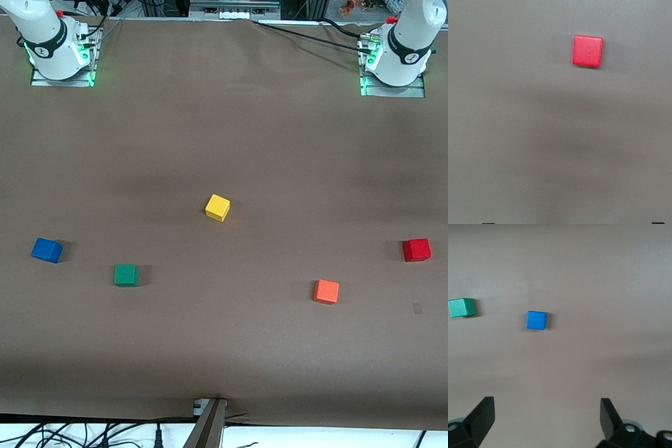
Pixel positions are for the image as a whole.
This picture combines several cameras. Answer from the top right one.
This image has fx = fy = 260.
The physical width of the red block at (x=588, y=51) comes out to 2.0 inches.
